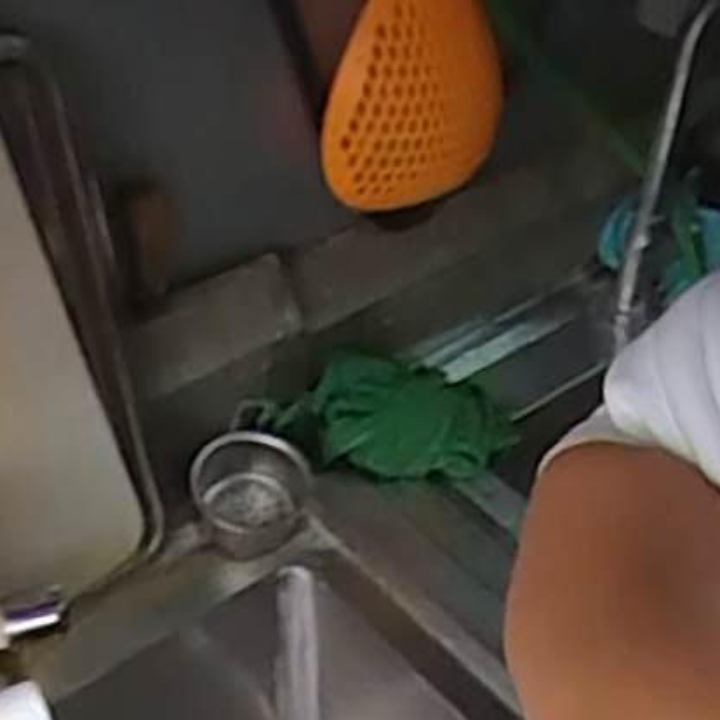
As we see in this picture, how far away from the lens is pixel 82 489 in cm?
76.3

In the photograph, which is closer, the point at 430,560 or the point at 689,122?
the point at 430,560

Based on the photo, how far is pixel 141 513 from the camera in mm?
801

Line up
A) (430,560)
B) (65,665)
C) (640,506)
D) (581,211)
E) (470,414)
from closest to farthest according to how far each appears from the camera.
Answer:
(640,506) → (65,665) → (430,560) → (470,414) → (581,211)

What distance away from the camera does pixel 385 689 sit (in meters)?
0.97

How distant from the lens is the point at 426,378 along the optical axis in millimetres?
936

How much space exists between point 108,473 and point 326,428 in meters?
0.17

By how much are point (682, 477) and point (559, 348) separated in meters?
0.69

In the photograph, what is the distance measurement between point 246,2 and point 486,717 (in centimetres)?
50.7

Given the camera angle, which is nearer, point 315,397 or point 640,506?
point 640,506

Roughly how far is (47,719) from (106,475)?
0.24 meters

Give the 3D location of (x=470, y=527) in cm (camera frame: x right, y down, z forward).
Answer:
(7.5, 11.4, 85.8)

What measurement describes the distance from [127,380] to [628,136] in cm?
47.2

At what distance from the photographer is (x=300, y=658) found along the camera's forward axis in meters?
0.89

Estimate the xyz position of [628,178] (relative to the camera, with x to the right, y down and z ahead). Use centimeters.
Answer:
(21.9, -14.8, 104.2)

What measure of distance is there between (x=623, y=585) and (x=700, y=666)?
4.7 cm

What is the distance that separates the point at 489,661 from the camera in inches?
30.29

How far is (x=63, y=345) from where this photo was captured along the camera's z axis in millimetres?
676

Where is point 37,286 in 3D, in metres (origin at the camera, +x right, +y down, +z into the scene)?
(-0.161, -0.037, 0.641)

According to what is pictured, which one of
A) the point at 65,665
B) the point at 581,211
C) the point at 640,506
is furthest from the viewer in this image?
the point at 581,211

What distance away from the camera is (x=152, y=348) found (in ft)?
2.58

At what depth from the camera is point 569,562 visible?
0.33m

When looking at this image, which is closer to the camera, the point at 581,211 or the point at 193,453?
the point at 193,453
